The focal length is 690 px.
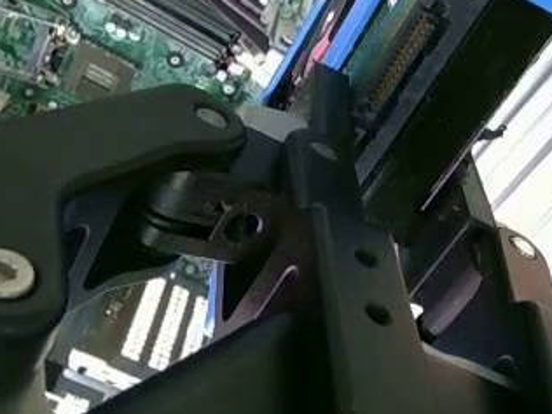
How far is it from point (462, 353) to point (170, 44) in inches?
14.48

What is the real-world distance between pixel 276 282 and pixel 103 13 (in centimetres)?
38.1

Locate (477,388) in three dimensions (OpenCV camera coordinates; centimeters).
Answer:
(2.6, 2.3, 8.8)

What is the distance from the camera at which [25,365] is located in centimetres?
7.0

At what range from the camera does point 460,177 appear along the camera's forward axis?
140mm

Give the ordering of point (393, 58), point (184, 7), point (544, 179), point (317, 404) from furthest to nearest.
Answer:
point (544, 179) > point (184, 7) > point (393, 58) > point (317, 404)

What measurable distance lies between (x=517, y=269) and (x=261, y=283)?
1.75 inches

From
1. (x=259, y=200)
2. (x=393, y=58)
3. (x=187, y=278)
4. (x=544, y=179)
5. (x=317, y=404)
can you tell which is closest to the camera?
(x=317, y=404)

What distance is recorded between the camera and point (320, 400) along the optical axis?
0.239 ft

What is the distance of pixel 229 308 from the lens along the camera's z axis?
4.43 inches

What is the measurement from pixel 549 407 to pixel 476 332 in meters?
0.03

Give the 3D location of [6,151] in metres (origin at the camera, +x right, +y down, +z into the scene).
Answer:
(-0.032, -0.007, 0.084)

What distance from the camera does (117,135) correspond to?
0.10 metres

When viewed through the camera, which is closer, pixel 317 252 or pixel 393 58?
pixel 317 252

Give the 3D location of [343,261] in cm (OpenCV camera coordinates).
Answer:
(0.9, 0.7, 8.8)

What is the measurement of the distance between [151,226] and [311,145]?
0.03m

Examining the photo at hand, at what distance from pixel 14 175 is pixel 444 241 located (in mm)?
83

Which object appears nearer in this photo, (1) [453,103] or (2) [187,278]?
(1) [453,103]

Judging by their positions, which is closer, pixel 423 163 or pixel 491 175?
pixel 423 163

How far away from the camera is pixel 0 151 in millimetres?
84

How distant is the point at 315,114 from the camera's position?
0.13 metres

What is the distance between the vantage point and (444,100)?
0.431 ft

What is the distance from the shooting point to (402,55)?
13.5cm
